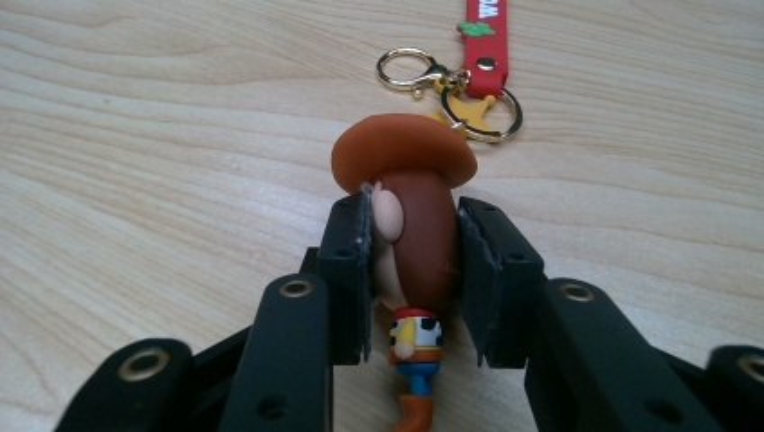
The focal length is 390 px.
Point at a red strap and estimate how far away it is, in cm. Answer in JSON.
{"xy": [487, 47], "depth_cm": 15.4}
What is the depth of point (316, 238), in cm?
12.0
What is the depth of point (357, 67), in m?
0.16
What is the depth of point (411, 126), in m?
0.08
